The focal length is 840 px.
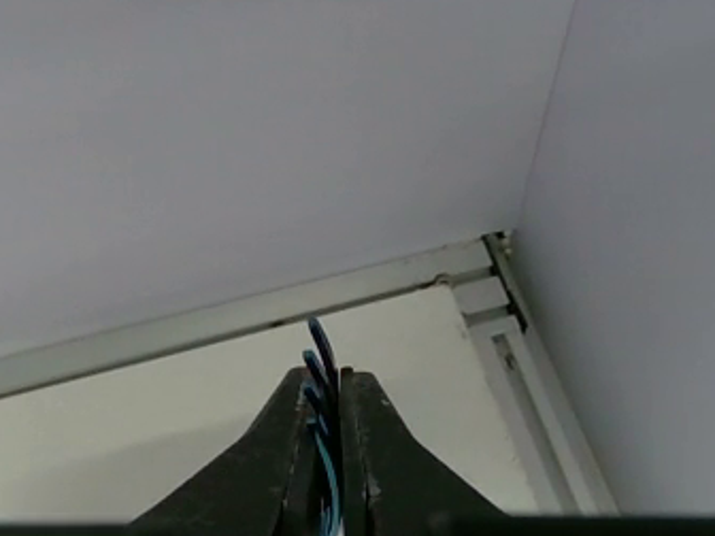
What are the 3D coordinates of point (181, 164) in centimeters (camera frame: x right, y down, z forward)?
(-8.7, -5.1, 41.4)

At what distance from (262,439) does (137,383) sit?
40.1 cm

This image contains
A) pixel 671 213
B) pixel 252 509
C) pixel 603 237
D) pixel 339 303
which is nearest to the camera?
pixel 252 509

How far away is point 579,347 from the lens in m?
0.49

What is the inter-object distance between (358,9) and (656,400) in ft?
0.78

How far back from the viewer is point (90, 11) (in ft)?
1.07

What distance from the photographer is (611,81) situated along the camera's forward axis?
0.39 m

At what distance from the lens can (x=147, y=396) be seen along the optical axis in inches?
19.00

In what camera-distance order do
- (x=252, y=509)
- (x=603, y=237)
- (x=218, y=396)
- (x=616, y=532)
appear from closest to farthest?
(x=616, y=532) < (x=252, y=509) < (x=603, y=237) < (x=218, y=396)

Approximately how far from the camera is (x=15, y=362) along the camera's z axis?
504 mm

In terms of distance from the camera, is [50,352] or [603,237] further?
[50,352]

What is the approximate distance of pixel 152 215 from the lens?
17.29 inches

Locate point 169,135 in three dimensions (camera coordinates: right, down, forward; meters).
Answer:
(-0.089, -0.063, 0.394)

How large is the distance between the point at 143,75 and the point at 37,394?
22.1cm

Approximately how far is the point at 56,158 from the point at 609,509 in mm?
355

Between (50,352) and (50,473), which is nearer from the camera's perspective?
(50,473)

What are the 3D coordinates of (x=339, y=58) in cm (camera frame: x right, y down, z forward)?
(-0.9, -9.6, 38.6)

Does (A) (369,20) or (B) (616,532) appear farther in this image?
(A) (369,20)

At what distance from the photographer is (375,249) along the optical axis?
0.53 meters

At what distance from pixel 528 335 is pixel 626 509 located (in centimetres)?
12.1

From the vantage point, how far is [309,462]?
9.8 cm

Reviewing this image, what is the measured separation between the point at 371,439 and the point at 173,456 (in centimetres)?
38.4

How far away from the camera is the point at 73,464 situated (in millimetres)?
461
